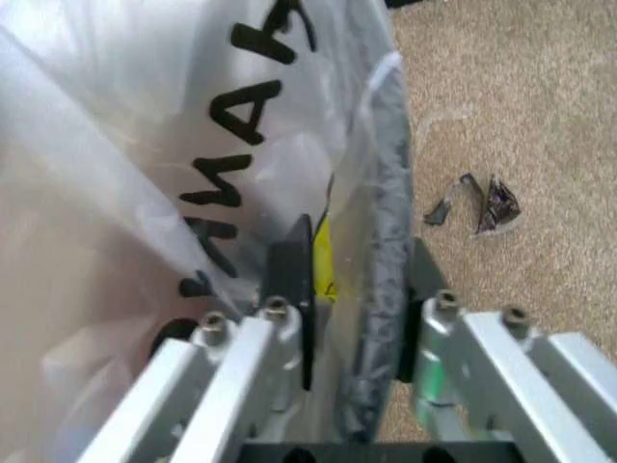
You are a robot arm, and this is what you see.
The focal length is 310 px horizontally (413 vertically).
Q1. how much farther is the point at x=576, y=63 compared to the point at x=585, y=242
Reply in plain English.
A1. It's 0.046 m deeper.

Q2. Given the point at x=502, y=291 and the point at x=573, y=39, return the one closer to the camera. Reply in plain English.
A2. The point at x=502, y=291 sits closer.

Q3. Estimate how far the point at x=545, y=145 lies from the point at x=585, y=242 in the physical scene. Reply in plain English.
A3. About 0.084 m, straight-line.

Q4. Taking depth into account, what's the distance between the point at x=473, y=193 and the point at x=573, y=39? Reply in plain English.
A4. The distance is about 0.181 m.

